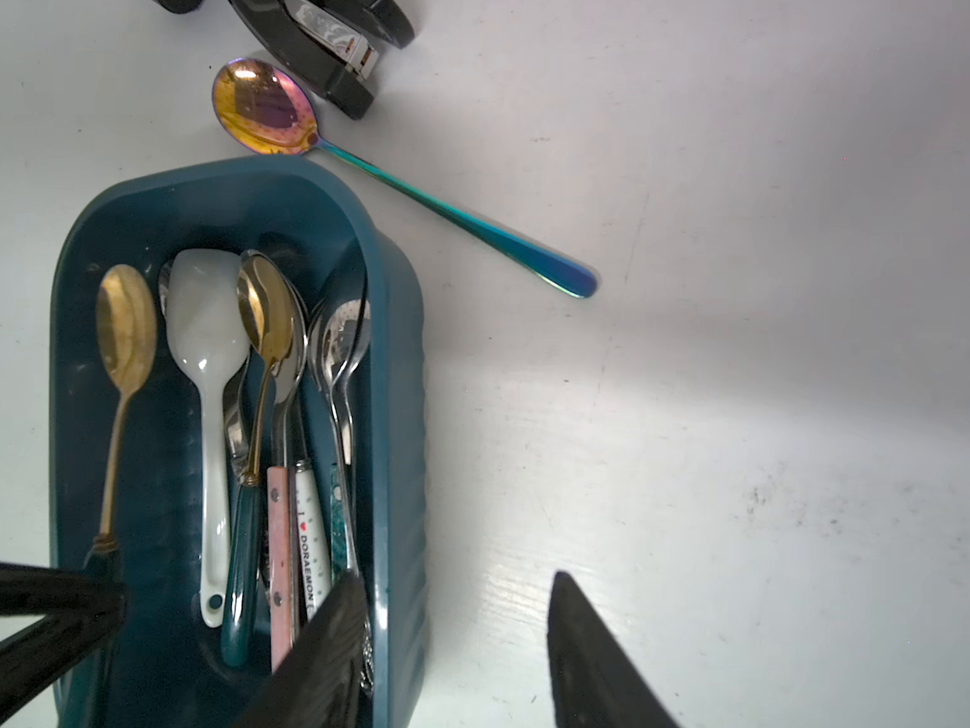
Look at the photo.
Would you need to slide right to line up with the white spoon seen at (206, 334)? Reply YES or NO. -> NO
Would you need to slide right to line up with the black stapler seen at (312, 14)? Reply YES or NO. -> NO
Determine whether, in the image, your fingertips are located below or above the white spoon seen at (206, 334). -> below
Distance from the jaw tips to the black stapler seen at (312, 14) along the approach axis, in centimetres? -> 17 centimetres
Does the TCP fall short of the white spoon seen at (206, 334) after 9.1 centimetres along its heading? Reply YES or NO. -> YES
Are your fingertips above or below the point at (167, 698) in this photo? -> above
